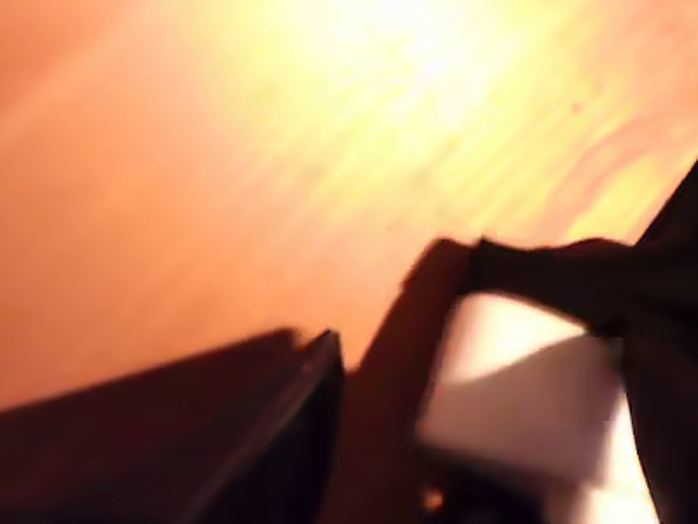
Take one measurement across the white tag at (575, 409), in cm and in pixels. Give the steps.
True size ≈ 2.8 cm
Endpoints: (529, 491), (609, 350)
Size in the image = √((609 - 529)² + (491 - 350)²) = 162 px
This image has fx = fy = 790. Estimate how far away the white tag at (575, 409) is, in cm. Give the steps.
Depth = focal length · true size / size in the image = 790 · 2.8 / 162 = 13.7 cm
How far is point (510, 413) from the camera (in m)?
0.14
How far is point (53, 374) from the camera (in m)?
0.13
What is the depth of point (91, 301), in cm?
13.1
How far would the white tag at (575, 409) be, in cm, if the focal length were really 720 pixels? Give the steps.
Depth = focal length · true size / size in the image = 720 · 2.8 / 162 = 12.4 cm
